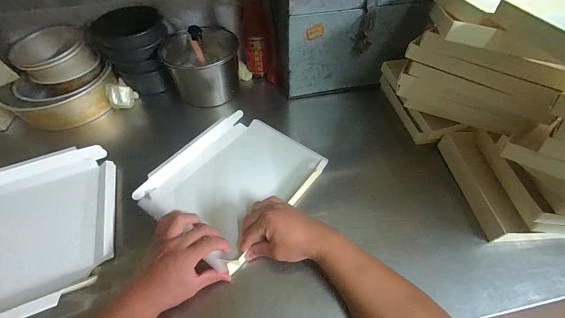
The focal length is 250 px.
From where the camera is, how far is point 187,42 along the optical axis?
69.2 cm

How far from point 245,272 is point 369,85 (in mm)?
594

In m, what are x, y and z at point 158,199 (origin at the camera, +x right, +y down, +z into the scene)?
(-0.243, 0.080, 0.500)

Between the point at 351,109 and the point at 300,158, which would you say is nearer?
the point at 300,158

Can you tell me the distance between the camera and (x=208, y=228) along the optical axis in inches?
15.24

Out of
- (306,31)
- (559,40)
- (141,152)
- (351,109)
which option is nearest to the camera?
(559,40)

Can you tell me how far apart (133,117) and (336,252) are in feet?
2.053

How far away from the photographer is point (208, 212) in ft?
1.619

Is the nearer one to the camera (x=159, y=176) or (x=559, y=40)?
(x=559, y=40)

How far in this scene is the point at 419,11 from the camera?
1.828ft

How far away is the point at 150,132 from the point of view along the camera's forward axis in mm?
680

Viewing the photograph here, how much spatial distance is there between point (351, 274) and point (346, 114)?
53.4 cm

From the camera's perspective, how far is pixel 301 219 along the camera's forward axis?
399 mm

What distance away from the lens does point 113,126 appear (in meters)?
0.683

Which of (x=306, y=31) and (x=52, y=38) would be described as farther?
(x=52, y=38)

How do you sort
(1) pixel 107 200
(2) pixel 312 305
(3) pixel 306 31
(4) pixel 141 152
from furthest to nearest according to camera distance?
(4) pixel 141 152 → (3) pixel 306 31 → (1) pixel 107 200 → (2) pixel 312 305

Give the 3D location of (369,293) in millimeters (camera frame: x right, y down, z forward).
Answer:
(116, 178, 337)

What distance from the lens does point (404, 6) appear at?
54.2 centimetres

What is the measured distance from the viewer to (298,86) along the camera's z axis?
0.665 m

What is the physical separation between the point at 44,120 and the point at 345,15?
717 mm

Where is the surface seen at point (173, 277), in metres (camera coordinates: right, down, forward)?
(-0.152, 0.165, 0.355)

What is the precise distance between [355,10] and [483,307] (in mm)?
580

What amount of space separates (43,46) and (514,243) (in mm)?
1149
